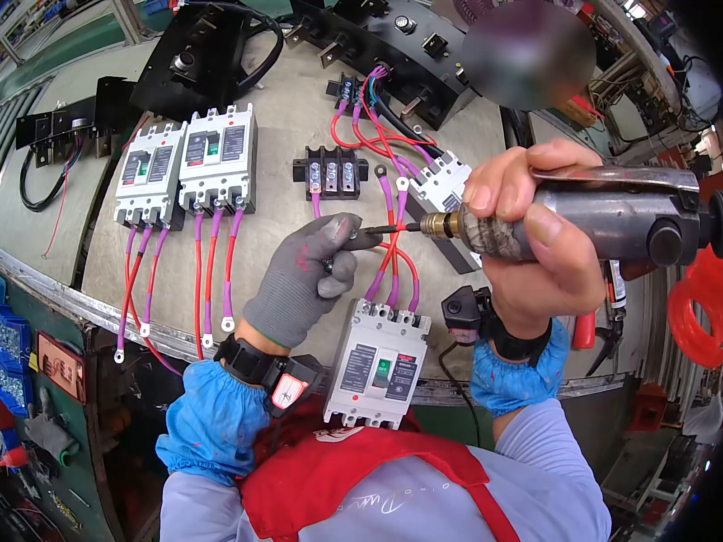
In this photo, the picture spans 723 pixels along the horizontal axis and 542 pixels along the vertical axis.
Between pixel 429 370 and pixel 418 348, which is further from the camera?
pixel 429 370

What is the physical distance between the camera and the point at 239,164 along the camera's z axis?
0.961 ft

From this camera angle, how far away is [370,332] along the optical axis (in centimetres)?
30.0

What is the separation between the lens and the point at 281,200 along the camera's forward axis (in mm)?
365

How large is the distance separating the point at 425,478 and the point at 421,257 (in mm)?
285

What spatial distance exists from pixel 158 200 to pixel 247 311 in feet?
0.66

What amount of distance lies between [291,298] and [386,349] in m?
0.12

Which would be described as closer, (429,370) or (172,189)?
(172,189)

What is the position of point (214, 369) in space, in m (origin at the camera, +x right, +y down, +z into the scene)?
(-0.139, 0.097, 0.228)

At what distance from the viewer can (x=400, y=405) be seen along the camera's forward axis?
294 mm

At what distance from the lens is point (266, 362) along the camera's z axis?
0.789 feet

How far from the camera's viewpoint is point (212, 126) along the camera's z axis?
29.4 centimetres

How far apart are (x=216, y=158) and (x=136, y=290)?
23.2cm

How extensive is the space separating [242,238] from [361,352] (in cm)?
21.7

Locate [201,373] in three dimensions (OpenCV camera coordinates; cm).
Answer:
(-15.3, 10.1, 22.4)

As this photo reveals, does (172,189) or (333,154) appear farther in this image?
(333,154)

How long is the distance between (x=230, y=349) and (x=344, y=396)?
133 mm

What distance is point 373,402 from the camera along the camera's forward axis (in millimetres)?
289

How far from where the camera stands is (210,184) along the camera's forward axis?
0.29 meters

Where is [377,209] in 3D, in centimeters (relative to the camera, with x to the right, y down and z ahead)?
(2.4, -8.6, 38.4)

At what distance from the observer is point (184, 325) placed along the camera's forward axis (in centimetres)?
31.9
